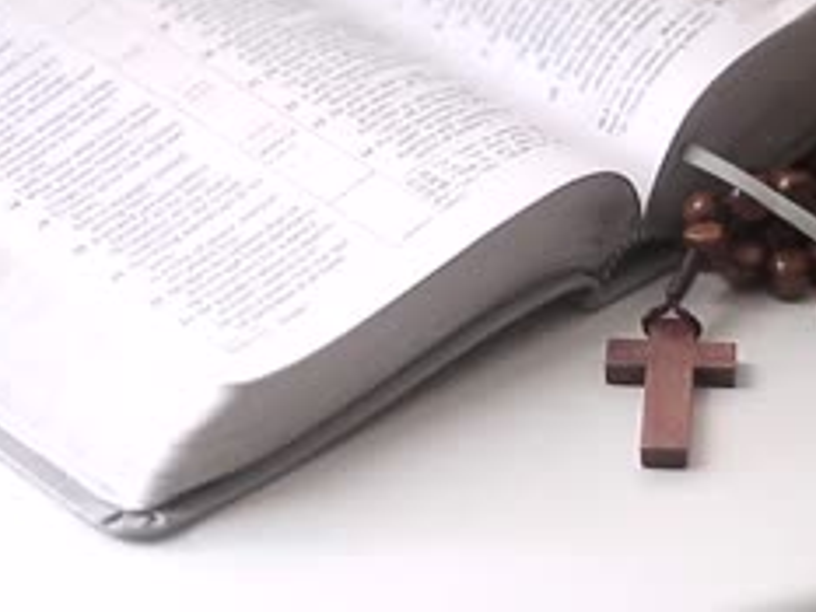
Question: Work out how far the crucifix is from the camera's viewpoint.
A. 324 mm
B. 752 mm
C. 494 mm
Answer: B

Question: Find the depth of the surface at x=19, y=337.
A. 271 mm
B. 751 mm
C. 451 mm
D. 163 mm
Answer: B

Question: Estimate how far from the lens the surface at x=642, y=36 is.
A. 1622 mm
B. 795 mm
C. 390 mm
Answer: B

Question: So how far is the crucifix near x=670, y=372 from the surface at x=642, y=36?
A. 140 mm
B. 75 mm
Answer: B

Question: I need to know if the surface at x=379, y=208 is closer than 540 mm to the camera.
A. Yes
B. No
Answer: B

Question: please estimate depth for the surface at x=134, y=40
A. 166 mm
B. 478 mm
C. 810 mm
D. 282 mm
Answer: C

